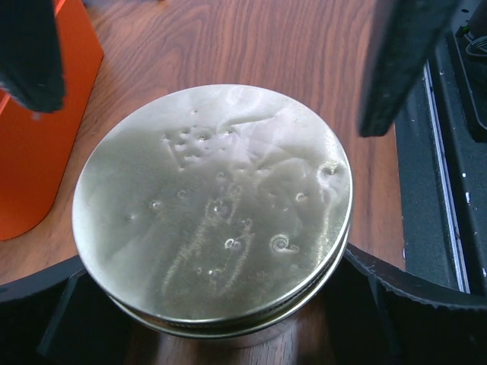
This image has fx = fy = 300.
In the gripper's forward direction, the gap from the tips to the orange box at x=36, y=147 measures four centimetres.
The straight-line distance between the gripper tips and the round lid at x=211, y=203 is seven centimetres.
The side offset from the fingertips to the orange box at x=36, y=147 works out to ten centimetres left.
